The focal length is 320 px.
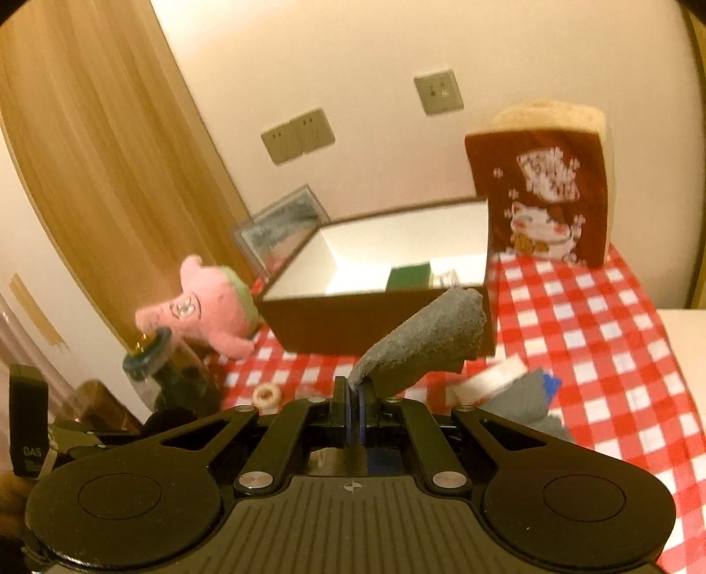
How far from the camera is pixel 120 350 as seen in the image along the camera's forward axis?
1.555 ft

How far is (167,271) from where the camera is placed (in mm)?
577

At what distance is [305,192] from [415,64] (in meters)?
0.386

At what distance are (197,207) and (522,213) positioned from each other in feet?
2.171

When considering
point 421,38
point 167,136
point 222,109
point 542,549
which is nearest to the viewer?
point 542,549

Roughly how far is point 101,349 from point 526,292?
0.703 m

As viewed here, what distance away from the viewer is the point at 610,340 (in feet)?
1.048

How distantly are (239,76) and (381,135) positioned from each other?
0.373 metres

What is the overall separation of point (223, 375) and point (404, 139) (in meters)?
0.603

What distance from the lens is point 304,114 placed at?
64.8 centimetres

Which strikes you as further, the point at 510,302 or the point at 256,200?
the point at 256,200

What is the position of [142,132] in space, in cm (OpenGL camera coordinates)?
(-44.0, 36.1, -51.4)

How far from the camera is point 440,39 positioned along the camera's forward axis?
1.575 feet

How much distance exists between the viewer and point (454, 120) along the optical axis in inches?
23.10

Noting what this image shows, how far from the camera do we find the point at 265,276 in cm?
70.0

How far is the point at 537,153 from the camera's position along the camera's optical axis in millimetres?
379

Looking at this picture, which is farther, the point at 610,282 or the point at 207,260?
the point at 207,260

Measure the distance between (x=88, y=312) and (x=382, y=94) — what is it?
70.1cm

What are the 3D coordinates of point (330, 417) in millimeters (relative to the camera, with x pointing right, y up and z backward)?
(-7, -34, -97)

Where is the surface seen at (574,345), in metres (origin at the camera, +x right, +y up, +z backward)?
(0.277, -0.050, -0.344)

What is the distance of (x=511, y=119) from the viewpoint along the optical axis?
417 mm

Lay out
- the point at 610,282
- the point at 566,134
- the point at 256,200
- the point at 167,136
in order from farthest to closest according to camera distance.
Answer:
the point at 256,200 → the point at 167,136 → the point at 610,282 → the point at 566,134
